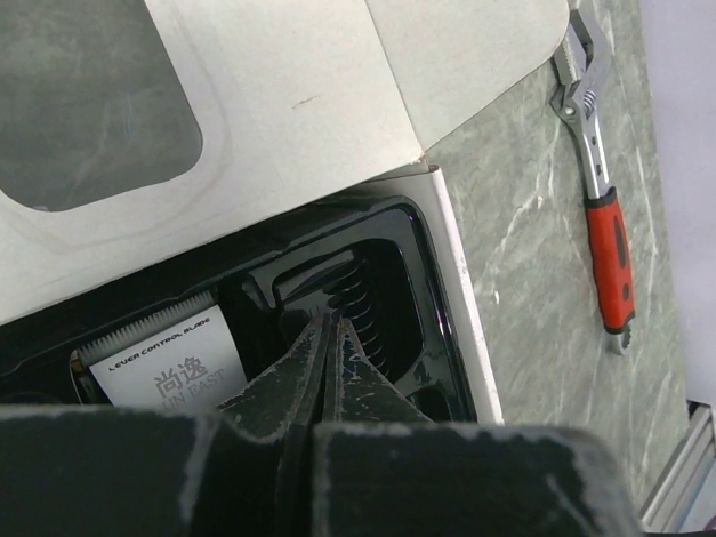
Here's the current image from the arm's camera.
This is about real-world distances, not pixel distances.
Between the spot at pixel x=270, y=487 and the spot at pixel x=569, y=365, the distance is 35 cm.
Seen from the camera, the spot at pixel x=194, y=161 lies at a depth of 12 cm.
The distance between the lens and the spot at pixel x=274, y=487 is 5 cm.
